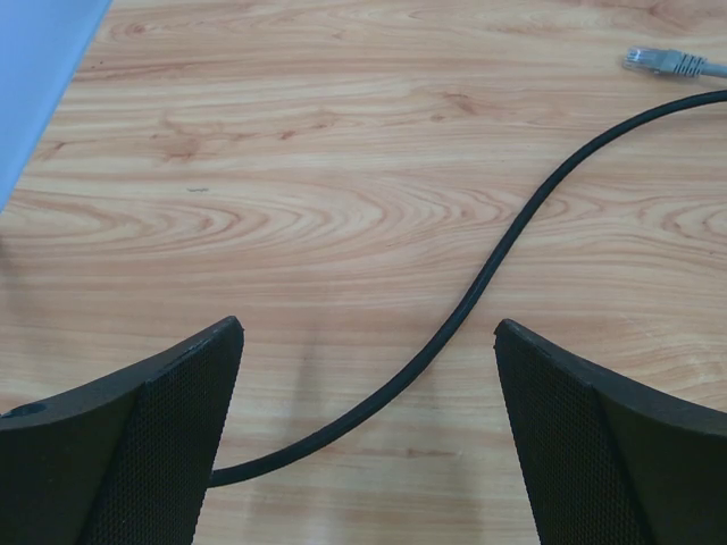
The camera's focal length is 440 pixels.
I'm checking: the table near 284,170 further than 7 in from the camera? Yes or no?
Yes
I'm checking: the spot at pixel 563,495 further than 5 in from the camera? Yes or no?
No
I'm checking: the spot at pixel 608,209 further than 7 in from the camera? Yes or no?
Yes
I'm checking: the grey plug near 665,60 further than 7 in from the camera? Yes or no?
Yes
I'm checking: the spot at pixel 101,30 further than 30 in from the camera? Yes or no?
No
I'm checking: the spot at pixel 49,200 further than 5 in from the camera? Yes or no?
Yes
